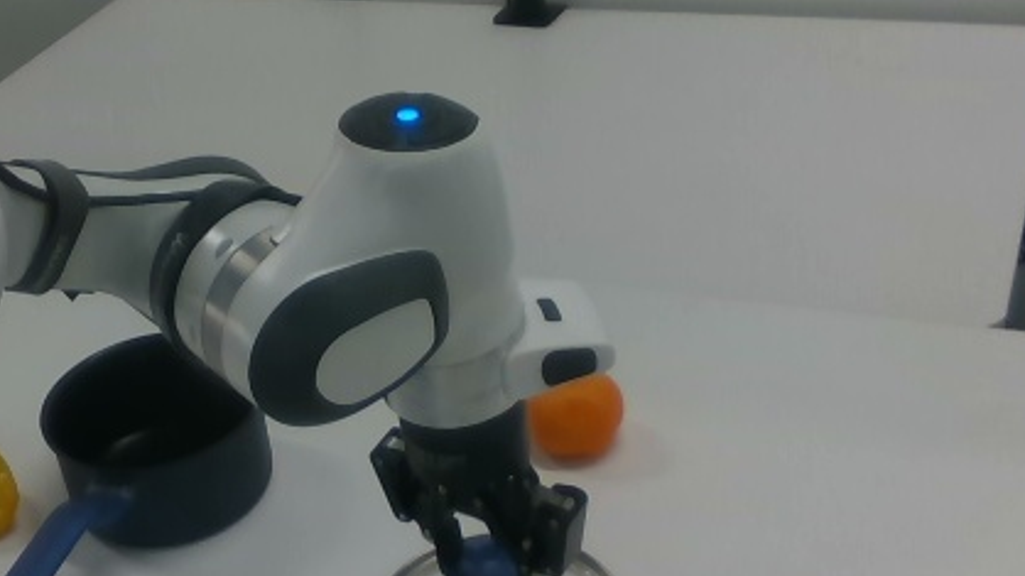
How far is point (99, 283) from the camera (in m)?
0.773
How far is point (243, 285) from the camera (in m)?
0.718
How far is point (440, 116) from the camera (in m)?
0.732
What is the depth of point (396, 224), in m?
0.720
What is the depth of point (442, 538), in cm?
94.9
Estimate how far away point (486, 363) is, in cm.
79.1
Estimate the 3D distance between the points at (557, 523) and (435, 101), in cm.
26.3
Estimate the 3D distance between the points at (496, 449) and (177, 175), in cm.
23.6
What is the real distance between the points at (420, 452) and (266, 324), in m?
0.185
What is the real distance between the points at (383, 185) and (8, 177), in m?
0.177
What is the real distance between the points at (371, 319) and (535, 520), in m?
0.256
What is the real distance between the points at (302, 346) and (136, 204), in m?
0.129
